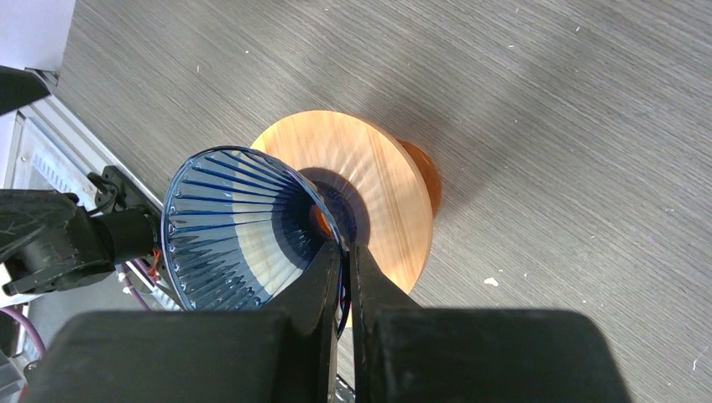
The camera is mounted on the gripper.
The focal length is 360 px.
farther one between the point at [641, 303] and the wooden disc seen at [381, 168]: The point at [641, 303]
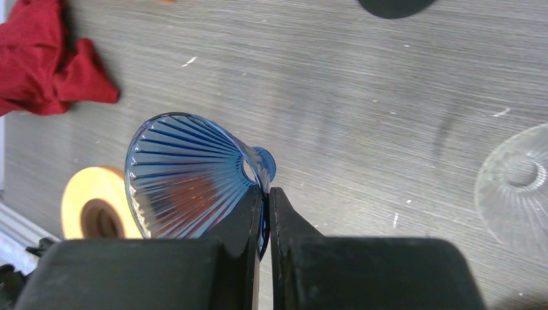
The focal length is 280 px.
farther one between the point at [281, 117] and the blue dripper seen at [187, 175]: The point at [281, 117]
